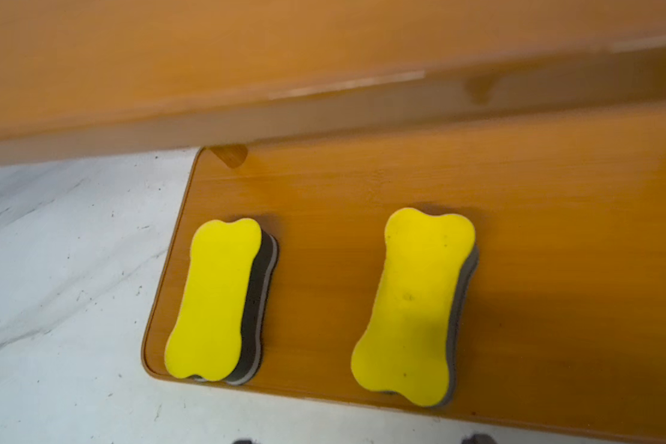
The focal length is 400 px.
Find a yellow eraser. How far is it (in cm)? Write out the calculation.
Location: (402, 352)
Opposite edges: (398, 393), (431, 216)
Apparent span = sqrt((431 - 398)**2 + (393 - 216)**2) = 180 px
True span ~ 6.7 cm
Depth = focal length * true span / apparent span = 400 * 6.7 / 180 = 14.9 cm
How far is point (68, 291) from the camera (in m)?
0.261
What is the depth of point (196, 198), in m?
0.243
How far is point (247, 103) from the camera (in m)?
0.063
